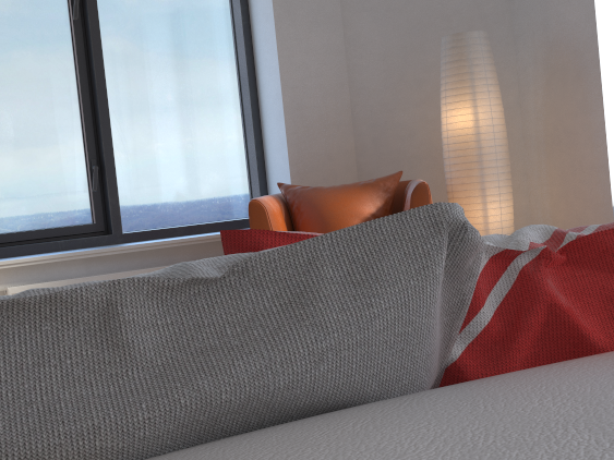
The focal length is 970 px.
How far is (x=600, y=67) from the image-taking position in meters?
4.95

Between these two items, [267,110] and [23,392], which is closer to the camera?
[23,392]

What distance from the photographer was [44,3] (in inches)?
216

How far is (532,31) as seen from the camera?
537 centimetres

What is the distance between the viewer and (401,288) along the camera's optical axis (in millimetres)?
636

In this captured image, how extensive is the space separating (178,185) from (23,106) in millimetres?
1023

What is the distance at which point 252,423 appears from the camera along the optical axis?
60cm

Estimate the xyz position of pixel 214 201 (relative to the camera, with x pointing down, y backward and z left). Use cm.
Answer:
(-18, -596, 57)

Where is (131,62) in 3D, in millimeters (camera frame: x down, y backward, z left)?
(-997, -5722, 1046)

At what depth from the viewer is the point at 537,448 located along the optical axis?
0.46 metres

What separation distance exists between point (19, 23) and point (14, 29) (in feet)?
0.15

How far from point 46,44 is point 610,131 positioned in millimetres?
3135

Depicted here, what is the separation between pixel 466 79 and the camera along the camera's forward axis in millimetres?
5114

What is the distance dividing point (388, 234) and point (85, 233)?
511cm

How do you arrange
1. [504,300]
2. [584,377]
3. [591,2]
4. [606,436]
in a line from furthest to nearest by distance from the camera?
[591,2]
[504,300]
[584,377]
[606,436]

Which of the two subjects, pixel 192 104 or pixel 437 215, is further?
pixel 192 104

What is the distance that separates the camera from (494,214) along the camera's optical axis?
5.14m

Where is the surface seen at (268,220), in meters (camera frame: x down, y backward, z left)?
(-0.04, -4.63, 0.18)

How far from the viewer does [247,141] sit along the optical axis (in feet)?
19.8

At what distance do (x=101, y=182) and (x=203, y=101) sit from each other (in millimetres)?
818

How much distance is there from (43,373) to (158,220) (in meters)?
5.29

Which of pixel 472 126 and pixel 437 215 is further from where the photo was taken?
pixel 472 126

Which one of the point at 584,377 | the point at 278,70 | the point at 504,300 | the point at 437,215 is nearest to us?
the point at 584,377
